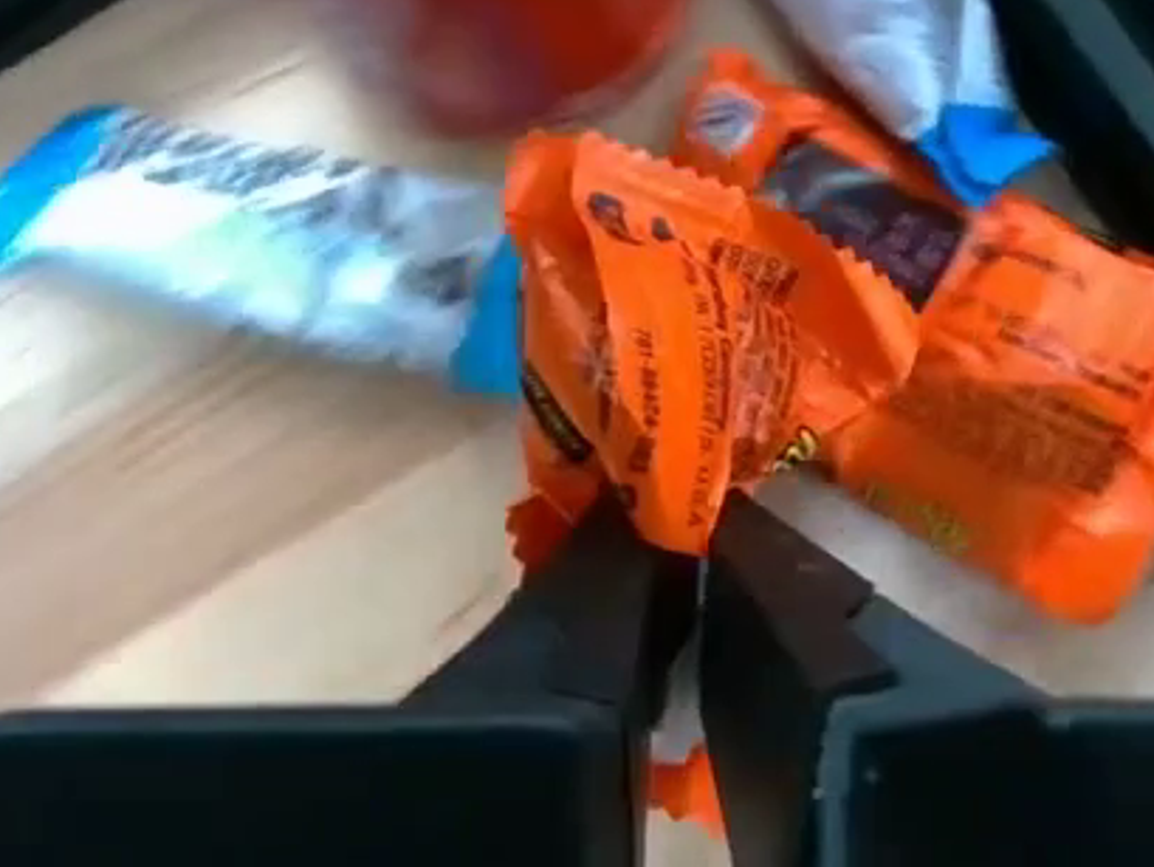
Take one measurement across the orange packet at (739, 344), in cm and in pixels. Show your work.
Real size ≈ 4.3 cm
Opposite edges: (522, 348), (915, 341)
Size in pixels = √((915 − 522)² + (348 − 341)²) = 393 px
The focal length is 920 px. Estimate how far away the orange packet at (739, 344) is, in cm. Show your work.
Distance = focal length × real size / size in pixels = 920 × 4.3 / 393 = 10.1 cm
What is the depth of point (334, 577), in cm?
14.1
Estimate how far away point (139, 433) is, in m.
0.15
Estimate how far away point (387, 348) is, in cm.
13.2
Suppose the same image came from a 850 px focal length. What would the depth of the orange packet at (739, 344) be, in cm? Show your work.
Distance = focal length × real size / size in pixels = 850 × 4.3 / 393 = 9.3 cm
